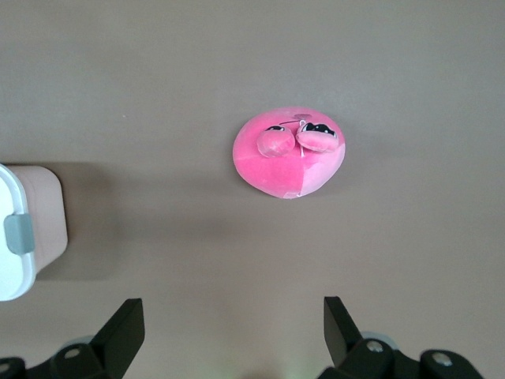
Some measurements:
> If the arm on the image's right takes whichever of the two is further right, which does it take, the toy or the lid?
the toy
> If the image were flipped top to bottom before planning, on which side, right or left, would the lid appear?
left
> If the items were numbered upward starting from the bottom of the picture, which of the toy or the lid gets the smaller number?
the lid
